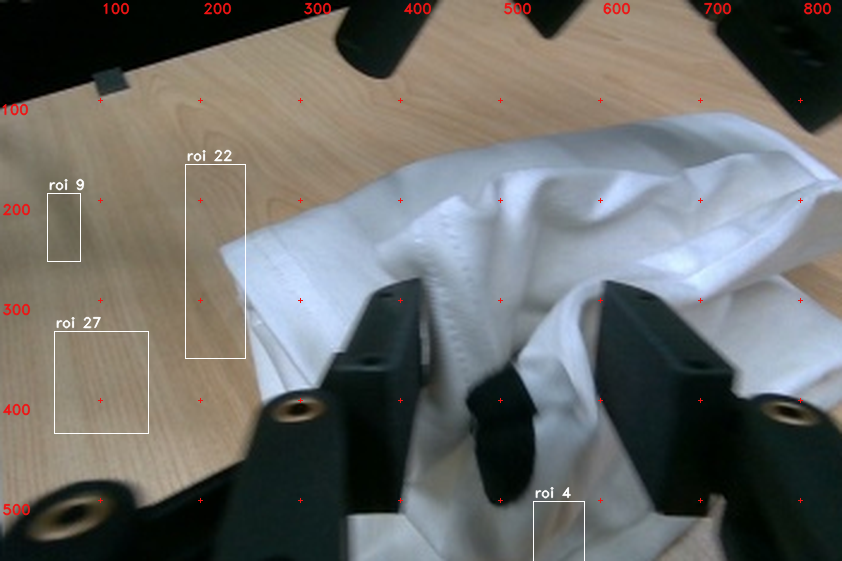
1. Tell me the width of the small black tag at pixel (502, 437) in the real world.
1.1 cm.
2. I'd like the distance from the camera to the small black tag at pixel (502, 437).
9.4 cm.
